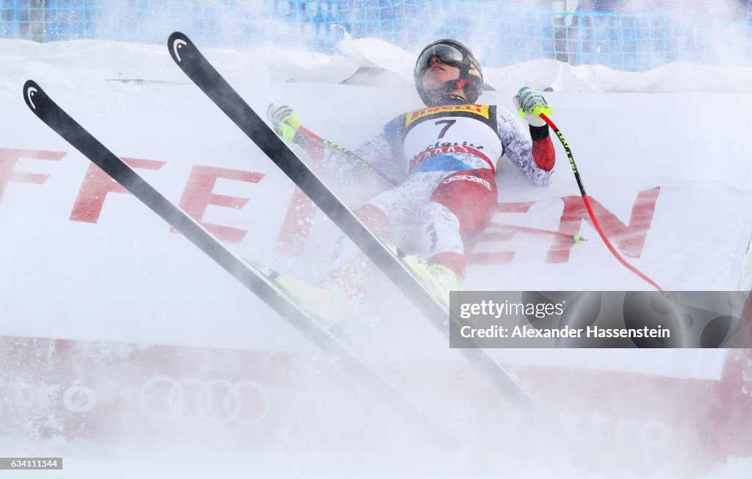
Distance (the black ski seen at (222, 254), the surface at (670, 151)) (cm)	242
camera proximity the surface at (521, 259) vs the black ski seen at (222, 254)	black ski seen at (222, 254)
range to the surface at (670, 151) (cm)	507
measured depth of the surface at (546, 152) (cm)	492
